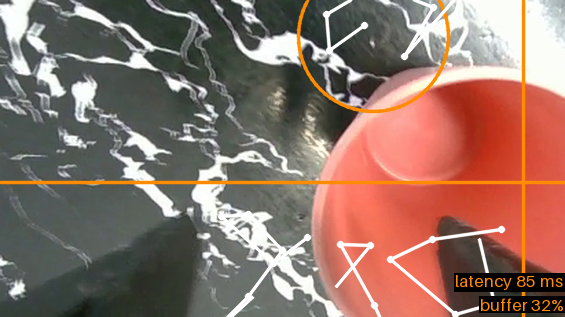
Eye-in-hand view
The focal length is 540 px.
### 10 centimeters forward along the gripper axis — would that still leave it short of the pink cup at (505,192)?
No

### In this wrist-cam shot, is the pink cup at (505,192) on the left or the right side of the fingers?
Right

